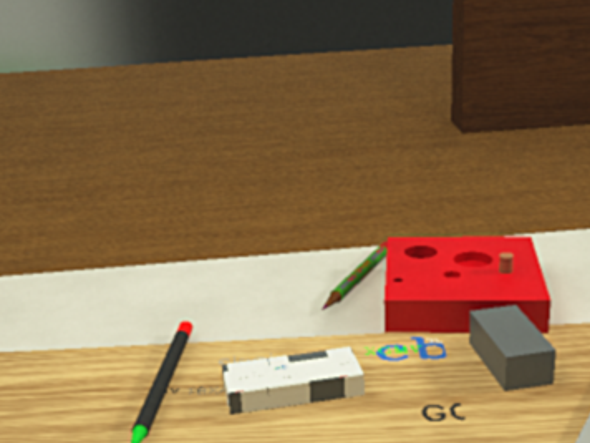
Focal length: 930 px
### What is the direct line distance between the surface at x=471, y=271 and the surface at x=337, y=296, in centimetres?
9.5 centimeters

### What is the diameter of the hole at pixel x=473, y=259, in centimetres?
2.8 centimeters

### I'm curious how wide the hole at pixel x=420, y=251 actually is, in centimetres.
2.4 centimeters

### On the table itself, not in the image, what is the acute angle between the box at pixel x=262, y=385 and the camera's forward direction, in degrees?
81 deg

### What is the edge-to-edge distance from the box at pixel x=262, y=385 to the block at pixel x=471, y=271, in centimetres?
5.0 centimeters

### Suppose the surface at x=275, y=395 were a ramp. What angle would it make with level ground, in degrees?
88 deg

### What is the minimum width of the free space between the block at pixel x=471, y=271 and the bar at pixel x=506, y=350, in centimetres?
0.6 centimeters

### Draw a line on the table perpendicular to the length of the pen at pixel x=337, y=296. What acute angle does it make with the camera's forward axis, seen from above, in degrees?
63 deg

